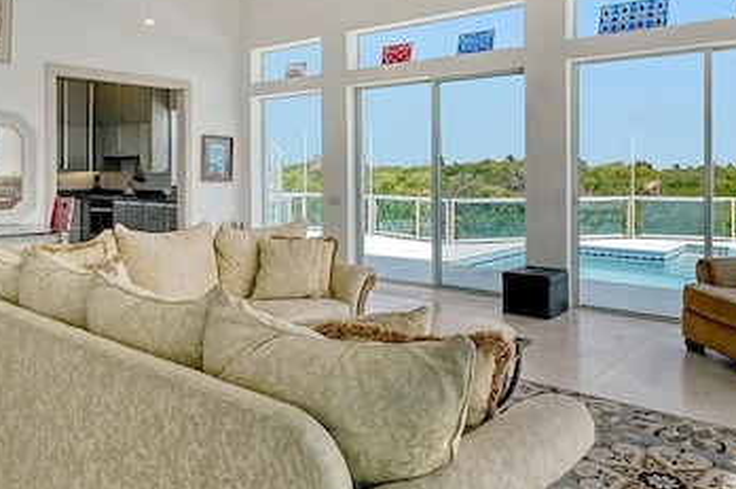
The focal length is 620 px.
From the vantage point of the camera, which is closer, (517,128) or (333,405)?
(333,405)

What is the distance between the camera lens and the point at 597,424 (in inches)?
127

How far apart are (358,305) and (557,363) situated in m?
1.39

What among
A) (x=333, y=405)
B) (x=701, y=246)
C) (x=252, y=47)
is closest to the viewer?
(x=333, y=405)

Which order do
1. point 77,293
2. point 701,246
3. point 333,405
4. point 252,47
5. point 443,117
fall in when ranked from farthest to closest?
1. point 252,47
2. point 443,117
3. point 701,246
4. point 77,293
5. point 333,405

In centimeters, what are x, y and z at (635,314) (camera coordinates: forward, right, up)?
(540, 232, -58)

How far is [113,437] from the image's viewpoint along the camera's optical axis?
1774 mm

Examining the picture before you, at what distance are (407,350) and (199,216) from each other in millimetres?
7015

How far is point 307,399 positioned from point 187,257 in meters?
2.85

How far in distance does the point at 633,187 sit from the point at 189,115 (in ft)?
17.2

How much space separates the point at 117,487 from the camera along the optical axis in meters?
1.77

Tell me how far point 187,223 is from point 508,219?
13.1ft

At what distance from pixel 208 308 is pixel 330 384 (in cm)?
51

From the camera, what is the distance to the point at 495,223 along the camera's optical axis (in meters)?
6.46

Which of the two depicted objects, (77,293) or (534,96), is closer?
(77,293)

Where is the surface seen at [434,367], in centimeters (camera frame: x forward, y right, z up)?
(129, 14, -24)

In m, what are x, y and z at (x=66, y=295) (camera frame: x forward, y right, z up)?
(2.20, -1.03, -0.16)

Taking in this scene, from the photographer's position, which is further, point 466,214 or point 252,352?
point 466,214

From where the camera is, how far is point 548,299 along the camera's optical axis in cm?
536

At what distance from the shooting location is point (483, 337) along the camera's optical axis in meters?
1.70

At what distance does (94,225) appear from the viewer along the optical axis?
949 cm

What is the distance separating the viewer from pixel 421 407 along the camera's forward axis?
50.3 inches

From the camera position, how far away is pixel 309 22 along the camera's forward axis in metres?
7.37
